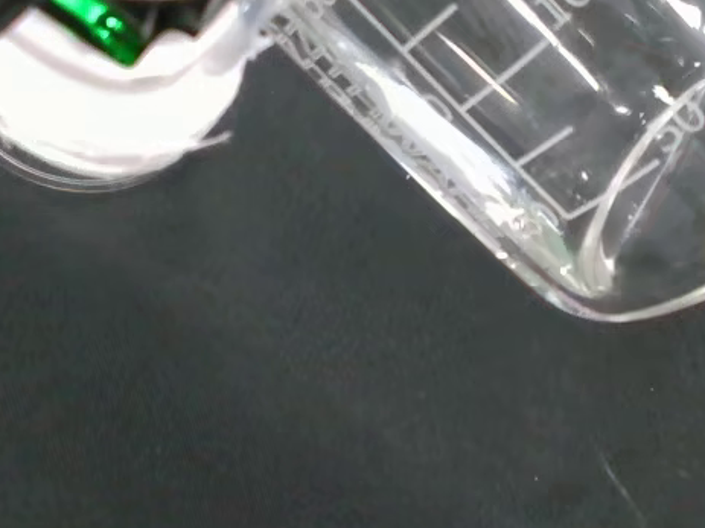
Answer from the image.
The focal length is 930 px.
The surface at (355, 225) appears at a camera distance of 26 cm.
In camera coordinates, the surface at (687, 385) has a depth of 28 cm.
The z-distance from the camera to the surface at (67, 273) is 23 cm.
